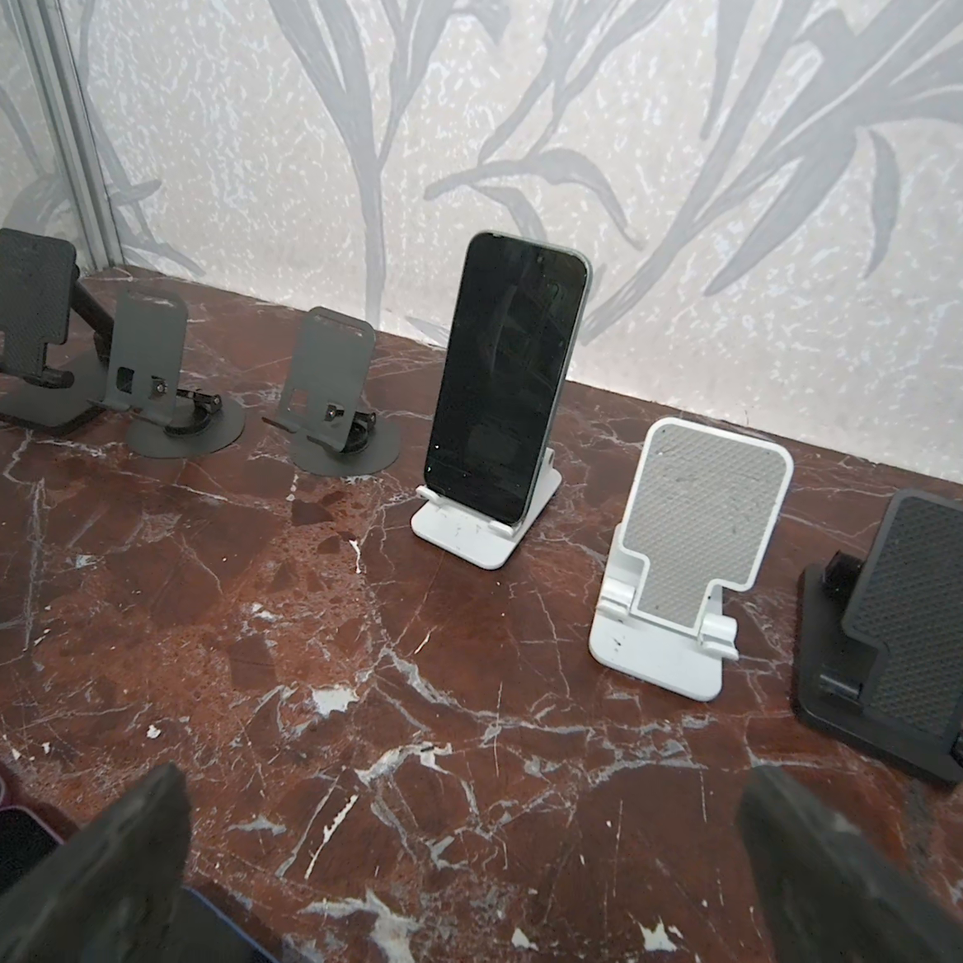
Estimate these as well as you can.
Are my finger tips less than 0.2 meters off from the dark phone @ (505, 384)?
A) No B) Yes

A) No

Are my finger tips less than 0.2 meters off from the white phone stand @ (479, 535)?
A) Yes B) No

B) No

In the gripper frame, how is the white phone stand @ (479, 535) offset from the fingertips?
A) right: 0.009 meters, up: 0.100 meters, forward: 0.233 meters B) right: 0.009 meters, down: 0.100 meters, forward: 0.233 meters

B) right: 0.009 meters, down: 0.100 meters, forward: 0.233 meters

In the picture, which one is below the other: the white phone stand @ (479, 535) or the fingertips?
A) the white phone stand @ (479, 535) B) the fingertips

B) the fingertips

